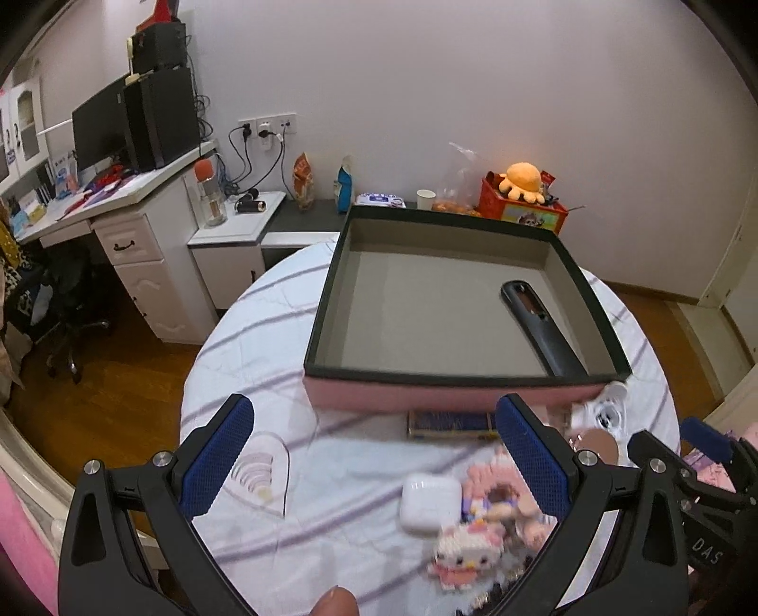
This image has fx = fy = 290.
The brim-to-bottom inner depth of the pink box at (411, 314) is 51 mm.
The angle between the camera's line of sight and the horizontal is 45°.
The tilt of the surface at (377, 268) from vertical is 88°.
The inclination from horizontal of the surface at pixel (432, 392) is 86°.
